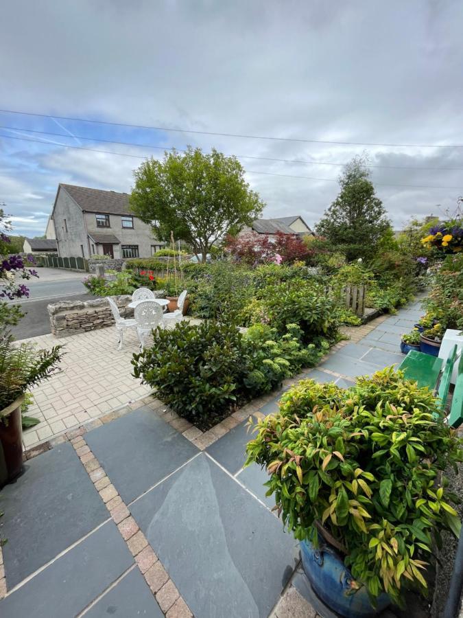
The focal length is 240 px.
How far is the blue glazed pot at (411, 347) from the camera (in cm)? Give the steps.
Endpoints: (400, 346), (419, 350)
True size ≈ 34.4 cm
Size in the image = √((419 − 400)² + (350 − 346)²) = 19 px
Depth = focal length × true size / size in the image = 240 × 34.4 / 19 = 434.5 cm
